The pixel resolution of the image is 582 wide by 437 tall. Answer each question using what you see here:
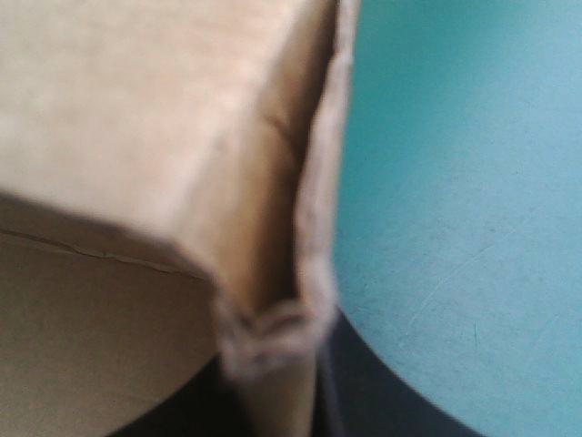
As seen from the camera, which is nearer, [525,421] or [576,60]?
[525,421]

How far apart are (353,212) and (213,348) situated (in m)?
0.10

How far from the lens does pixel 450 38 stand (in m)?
0.30

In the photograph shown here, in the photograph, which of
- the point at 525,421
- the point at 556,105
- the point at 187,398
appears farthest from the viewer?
the point at 556,105

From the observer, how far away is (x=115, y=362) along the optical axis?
0.691 feet

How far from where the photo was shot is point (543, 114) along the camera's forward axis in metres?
0.26

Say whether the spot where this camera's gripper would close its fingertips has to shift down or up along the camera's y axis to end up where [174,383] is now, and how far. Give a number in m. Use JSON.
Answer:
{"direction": "down", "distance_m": 0.052}

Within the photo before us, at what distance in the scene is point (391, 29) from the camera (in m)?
0.31

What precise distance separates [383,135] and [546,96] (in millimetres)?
96

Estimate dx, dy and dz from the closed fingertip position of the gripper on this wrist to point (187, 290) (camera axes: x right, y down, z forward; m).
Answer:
(-0.051, 0.014, 0.098)

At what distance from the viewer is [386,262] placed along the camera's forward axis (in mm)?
227

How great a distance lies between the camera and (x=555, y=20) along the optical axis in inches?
11.44

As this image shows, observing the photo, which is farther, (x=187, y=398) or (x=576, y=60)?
(x=576, y=60)

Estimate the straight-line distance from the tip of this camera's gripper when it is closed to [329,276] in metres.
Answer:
0.11

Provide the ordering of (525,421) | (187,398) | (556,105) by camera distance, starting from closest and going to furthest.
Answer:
(187,398) → (525,421) → (556,105)

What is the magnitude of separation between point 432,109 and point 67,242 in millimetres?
215

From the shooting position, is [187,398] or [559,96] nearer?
[187,398]

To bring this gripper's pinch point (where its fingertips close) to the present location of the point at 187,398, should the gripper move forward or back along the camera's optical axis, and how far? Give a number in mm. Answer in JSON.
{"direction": "back", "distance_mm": 53}

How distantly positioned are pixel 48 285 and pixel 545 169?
26.1cm

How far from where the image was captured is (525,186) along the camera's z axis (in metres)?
0.23

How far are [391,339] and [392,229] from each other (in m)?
0.06

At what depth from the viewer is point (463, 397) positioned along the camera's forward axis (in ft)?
0.63

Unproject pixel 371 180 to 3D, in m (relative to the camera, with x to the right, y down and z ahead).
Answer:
(0.046, -0.009, 0.252)

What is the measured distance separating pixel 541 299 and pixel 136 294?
190 mm

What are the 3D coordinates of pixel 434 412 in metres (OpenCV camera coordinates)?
(0.021, 0.031, 0.065)

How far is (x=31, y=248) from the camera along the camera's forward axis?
0.23 meters

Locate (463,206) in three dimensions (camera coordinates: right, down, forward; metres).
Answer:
(0.090, 0.005, 0.235)
